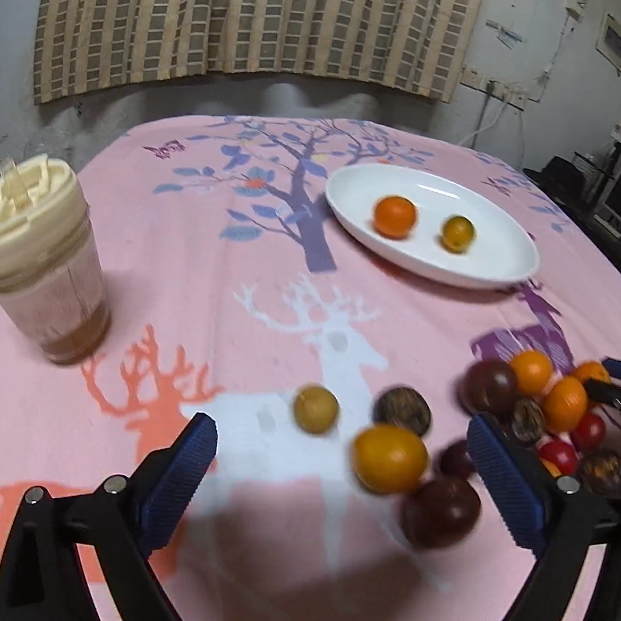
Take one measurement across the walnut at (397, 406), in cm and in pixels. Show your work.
True span ≈ 3.6 cm
Edges: (374, 400), (432, 417)
Span in pixels = √((432 - 374)² + (417 - 400)²) = 60 px
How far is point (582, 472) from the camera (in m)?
0.17
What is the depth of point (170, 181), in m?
0.33
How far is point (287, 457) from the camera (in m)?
0.17
